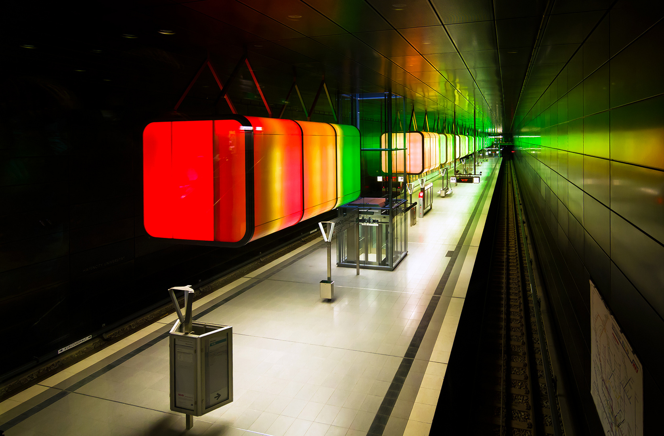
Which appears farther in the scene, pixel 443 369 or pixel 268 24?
pixel 443 369

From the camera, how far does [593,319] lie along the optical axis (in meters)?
3.75

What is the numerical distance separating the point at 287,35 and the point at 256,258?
8050 millimetres

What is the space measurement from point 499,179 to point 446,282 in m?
29.8

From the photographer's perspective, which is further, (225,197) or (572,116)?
(572,116)

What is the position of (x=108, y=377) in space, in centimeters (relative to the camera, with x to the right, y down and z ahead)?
(-263, 188, 566)

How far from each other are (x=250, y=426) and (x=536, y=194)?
1043 cm

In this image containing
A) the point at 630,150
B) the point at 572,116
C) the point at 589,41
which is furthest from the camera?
the point at 572,116

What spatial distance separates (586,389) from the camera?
13.8 ft

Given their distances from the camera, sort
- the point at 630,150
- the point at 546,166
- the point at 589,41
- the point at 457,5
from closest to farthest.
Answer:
the point at 630,150 → the point at 457,5 → the point at 589,41 → the point at 546,166

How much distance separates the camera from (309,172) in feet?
16.9

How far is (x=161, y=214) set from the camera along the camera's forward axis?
3938 millimetres

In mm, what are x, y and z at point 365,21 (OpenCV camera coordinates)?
(262, -1523, 3719)

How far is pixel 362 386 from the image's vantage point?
5.45m

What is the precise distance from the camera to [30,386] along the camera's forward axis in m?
5.48

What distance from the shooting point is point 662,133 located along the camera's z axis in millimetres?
2062

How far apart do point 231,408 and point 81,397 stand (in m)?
1.66

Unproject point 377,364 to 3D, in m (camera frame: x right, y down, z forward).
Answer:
(0.57, 1.83, 5.98)

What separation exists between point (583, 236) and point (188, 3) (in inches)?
154

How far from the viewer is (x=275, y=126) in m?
4.32

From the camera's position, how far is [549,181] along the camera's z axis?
8391 millimetres

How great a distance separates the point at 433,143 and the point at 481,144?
3361 cm

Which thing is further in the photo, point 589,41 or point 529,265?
point 529,265
